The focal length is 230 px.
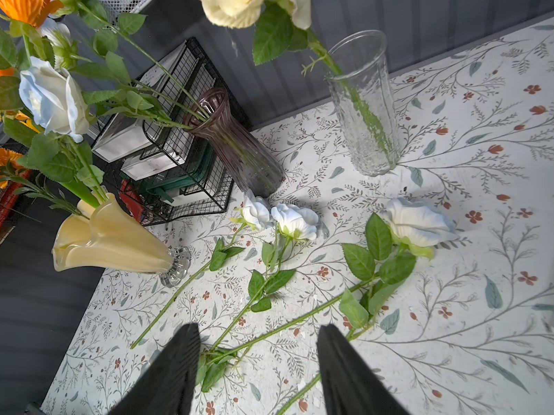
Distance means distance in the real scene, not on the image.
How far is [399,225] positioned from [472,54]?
36.3 cm

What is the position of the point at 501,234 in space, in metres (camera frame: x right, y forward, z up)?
(0.269, 0.304, -0.030)

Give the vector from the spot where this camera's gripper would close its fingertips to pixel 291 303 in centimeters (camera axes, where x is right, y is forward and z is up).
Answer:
(2.8, 28.5, -9.5)

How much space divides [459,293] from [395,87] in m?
0.382

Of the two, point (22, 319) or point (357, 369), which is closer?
point (357, 369)

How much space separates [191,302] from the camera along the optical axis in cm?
47.5

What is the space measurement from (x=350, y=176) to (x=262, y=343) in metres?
0.309

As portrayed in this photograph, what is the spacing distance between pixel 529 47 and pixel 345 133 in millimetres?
327

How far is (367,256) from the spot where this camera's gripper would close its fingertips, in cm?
25.5

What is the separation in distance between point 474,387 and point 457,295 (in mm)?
84

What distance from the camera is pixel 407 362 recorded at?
11.24 inches

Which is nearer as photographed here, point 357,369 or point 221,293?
point 357,369

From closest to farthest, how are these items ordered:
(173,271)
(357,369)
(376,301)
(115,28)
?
1. (357,369)
2. (376,301)
3. (115,28)
4. (173,271)

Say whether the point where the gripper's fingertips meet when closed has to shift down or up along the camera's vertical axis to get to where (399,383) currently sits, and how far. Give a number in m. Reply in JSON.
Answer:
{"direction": "down", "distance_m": 0.138}

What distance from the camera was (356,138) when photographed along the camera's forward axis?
0.360 m

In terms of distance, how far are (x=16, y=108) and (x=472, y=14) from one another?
2.339 ft

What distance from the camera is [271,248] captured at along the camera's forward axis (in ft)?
1.434

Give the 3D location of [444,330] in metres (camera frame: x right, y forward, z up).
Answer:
(0.190, 0.285, -0.131)

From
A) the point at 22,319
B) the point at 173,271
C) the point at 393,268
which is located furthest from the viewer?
the point at 22,319

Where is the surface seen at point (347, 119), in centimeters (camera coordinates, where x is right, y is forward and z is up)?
(9.8, 33.6, 11.7)

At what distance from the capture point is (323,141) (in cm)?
51.7

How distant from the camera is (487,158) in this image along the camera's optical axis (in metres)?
0.351

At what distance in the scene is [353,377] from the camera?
7.2 centimetres

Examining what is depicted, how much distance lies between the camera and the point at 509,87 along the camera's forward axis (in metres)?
0.384

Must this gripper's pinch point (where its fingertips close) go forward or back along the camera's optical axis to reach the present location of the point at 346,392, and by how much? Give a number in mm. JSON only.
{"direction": "back", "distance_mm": 21}

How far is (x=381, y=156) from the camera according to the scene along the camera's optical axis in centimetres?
38.1

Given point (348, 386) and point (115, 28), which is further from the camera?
point (115, 28)
